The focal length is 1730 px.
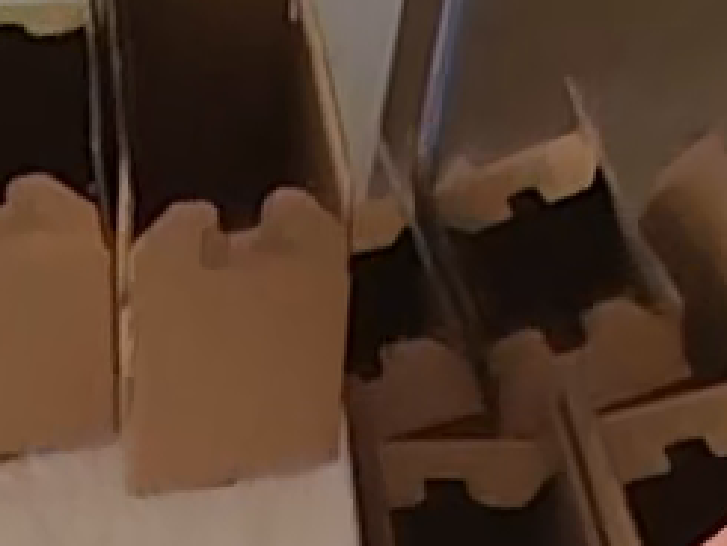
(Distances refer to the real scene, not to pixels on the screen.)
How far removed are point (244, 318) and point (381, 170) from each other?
0.406m

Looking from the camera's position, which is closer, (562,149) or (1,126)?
(1,126)

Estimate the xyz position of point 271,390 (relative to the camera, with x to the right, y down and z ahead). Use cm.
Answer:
(-4.3, 5.5, 80.8)

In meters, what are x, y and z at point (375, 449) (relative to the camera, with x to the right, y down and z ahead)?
(0.007, 0.101, 0.999)

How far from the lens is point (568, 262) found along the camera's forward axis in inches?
46.24

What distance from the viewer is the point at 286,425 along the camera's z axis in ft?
2.714

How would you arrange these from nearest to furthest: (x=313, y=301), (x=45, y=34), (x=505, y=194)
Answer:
(x=313, y=301)
(x=45, y=34)
(x=505, y=194)

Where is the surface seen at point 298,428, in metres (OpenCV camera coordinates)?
(-0.031, 0.074, 0.831)

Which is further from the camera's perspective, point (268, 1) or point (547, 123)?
point (547, 123)

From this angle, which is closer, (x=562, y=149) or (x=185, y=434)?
(x=185, y=434)

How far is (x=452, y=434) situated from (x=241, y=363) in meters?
0.245

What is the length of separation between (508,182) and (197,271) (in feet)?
1.557

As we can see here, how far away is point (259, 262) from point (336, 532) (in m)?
0.177

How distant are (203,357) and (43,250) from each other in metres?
0.088

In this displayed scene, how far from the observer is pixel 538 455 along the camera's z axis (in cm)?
98.0

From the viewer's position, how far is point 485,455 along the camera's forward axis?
3.235 feet

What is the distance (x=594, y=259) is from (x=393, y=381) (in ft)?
0.691

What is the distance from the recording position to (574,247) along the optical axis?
1.168 meters

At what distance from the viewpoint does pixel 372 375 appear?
40.78 inches

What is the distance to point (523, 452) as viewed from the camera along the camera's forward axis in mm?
987

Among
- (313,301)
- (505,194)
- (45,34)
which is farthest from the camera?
(505,194)

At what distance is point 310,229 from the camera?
73.7 cm

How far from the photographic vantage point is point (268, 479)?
0.847 metres
